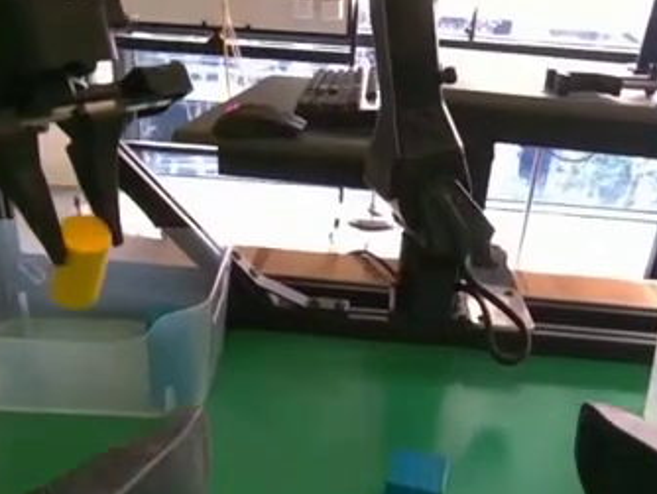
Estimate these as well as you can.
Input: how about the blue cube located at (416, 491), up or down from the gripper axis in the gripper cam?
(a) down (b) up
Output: a
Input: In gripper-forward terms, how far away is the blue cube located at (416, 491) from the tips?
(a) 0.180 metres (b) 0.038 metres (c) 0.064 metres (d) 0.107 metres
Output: a
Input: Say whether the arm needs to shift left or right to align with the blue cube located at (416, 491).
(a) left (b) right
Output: b
